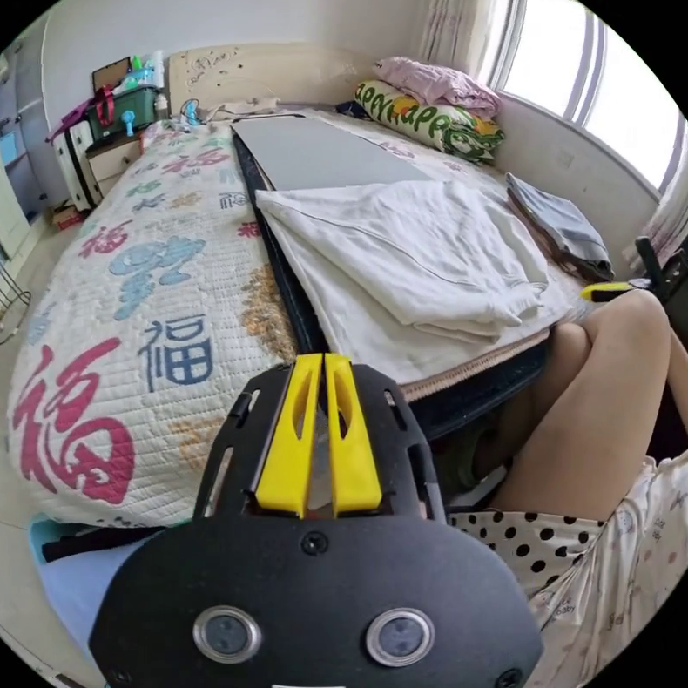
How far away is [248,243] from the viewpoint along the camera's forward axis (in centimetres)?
39.4

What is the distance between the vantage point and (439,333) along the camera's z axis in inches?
12.91

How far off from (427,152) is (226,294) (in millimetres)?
1440

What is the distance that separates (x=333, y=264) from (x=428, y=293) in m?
0.147

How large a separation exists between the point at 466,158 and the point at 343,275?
6.057 feet

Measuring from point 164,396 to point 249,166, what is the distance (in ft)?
2.262

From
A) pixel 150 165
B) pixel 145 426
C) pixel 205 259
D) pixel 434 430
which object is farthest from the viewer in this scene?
pixel 150 165

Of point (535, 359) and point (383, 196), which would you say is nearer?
point (535, 359)

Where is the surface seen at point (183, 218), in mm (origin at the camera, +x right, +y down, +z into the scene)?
(-342, -279, 420)

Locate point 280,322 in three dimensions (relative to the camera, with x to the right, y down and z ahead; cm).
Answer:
(-8.1, -2.8, 30.7)

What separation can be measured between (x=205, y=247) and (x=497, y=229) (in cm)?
68.1

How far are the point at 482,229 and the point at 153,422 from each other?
0.726m

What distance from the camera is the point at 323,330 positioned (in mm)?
296

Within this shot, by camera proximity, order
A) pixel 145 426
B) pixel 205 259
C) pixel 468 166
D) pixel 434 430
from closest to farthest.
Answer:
pixel 145 426, pixel 434 430, pixel 205 259, pixel 468 166

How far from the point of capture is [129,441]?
0.195 m

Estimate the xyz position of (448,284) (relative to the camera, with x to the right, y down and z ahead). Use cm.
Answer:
(16.8, -9.6, 37.0)

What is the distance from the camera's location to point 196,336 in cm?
27.1

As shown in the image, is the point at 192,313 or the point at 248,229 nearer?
the point at 192,313

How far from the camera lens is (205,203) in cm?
45.7

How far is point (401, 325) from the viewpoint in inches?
12.71

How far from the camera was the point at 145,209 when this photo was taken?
1.433 ft

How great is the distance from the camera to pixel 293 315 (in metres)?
0.311

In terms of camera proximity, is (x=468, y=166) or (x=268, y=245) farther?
(x=468, y=166)
